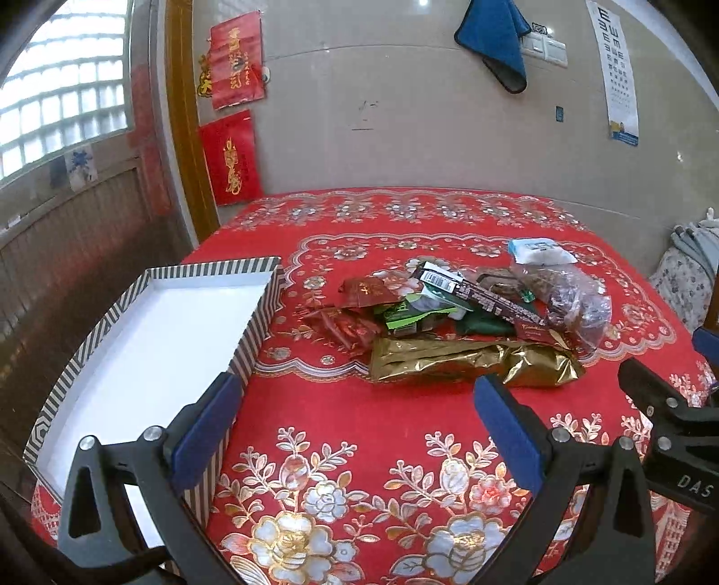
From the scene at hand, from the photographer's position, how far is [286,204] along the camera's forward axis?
23.73 inches

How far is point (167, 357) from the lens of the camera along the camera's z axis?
0.230 meters

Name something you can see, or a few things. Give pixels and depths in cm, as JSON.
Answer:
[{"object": "gold bag", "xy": [472, 362], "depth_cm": 18.1}, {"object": "snacks", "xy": [446, 309], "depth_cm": 22.6}, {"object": "box", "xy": [252, 333], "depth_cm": 22.0}, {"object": "red cloth", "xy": [360, 432], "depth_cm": 17.4}]

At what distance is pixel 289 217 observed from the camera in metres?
0.529

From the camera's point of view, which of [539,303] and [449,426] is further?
[539,303]

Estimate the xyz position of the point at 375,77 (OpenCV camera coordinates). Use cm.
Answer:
(4.7, -52.9, 51.0)

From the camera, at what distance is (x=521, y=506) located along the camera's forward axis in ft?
0.370

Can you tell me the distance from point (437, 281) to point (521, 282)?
10.7cm

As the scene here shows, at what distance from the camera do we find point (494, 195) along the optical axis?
0.606 m

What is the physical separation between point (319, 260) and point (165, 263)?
0.503 metres

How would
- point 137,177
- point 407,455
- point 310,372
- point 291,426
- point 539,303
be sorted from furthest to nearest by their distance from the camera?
point 137,177 → point 539,303 → point 310,372 → point 291,426 → point 407,455

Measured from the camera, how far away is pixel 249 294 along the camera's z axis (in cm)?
30.6

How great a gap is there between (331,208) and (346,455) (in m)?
0.486

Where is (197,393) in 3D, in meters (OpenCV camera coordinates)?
(-0.136, 0.083, 0.198)

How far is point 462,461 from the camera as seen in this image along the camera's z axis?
149 millimetres

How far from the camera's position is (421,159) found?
626mm

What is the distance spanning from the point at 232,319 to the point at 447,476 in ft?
0.814

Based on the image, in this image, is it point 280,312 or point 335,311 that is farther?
point 280,312
